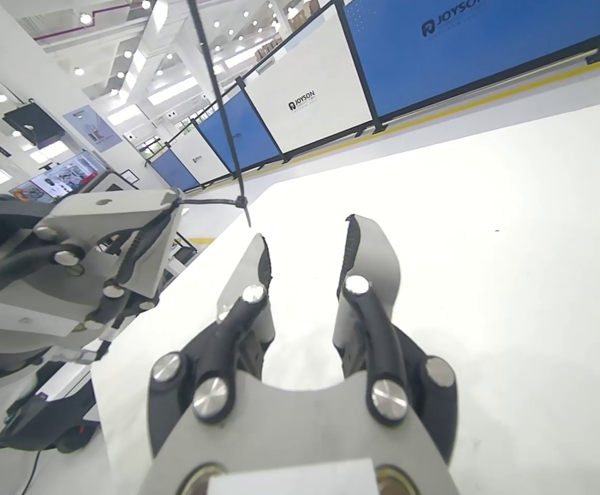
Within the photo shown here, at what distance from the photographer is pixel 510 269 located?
19.0 cm

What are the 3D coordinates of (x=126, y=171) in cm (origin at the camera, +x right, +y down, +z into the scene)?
(-347.0, -154.0, 470.9)

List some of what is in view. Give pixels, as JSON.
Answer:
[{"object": "zip tie", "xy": [221, 113]}]

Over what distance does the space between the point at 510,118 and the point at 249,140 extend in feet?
9.51

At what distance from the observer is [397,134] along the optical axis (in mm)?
1927

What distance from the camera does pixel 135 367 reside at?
1.211ft

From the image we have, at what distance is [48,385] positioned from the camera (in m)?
1.30

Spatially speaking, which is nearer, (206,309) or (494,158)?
(494,158)

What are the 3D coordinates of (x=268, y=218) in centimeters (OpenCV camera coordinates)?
(-6.5, -6.7, 52.4)

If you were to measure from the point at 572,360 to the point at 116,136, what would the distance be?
20.504 ft

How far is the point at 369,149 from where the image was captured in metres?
2.01

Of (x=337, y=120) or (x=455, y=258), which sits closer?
(x=455, y=258)

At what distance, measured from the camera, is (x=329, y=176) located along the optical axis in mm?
519

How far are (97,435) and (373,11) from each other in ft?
10.93

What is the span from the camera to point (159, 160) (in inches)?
189.85

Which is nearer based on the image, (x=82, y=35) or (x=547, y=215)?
(x=547, y=215)

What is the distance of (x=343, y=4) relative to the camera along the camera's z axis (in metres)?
1.72

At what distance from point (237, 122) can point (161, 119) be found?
3.34 metres
